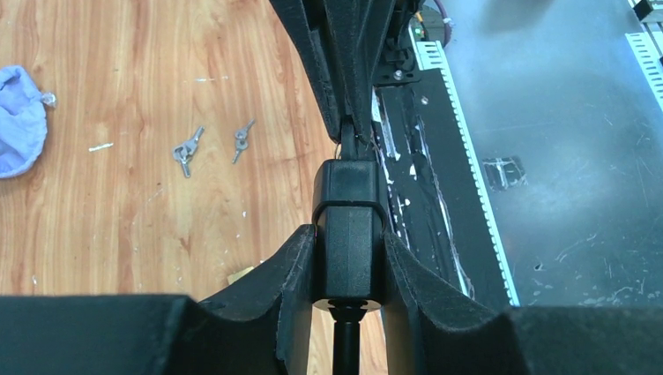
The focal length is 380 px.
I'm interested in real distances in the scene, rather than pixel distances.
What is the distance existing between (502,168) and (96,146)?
50.7cm

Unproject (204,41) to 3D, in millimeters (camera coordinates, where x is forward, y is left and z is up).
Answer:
(523, 170, 196)

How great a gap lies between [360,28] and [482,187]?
39.4cm

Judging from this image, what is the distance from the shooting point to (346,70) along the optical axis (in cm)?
13.9

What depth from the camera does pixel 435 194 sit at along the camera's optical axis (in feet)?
1.56

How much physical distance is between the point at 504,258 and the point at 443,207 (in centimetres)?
9.7

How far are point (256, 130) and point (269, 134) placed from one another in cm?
1.8

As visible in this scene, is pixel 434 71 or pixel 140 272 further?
pixel 434 71

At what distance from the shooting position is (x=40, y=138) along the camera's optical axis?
1.414 feet

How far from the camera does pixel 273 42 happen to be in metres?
0.53

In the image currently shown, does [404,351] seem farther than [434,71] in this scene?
No

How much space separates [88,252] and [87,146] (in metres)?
0.13

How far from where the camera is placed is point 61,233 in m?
0.42

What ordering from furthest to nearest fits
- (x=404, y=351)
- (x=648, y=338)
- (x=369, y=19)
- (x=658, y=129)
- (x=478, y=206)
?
(x=658, y=129) > (x=478, y=206) > (x=369, y=19) > (x=404, y=351) > (x=648, y=338)

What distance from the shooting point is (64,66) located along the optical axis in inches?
19.26

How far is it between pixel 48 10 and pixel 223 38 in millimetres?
225

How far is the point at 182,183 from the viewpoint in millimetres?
452

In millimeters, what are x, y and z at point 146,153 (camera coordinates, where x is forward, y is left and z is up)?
(461, 218, 41)

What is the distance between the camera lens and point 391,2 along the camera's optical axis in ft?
0.55

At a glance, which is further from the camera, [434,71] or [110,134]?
[434,71]

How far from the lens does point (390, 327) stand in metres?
0.11

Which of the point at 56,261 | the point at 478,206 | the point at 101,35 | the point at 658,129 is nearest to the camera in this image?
the point at 56,261

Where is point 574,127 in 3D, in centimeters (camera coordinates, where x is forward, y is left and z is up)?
(53.3, -35.4, 8.7)
